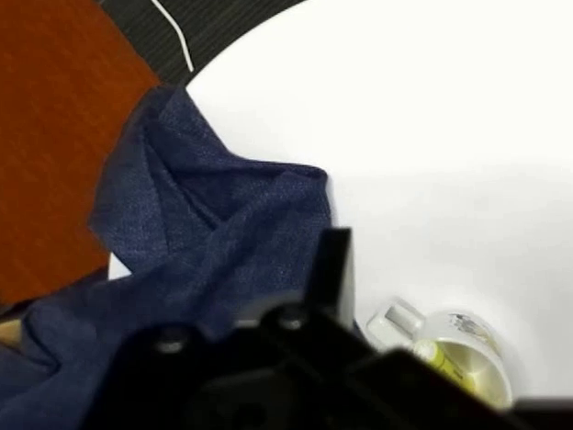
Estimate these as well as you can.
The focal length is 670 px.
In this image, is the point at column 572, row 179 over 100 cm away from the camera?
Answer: Nope
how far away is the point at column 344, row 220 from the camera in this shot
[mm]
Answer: Its depth is about 571 mm.
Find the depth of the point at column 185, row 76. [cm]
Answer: 136.4 cm or so.
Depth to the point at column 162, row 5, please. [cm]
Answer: That's 135.3 cm.
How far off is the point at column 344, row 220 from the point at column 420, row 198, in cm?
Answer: Roughly 6.7 cm in a straight line.
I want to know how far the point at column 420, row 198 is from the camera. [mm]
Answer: Depth: 548 mm.
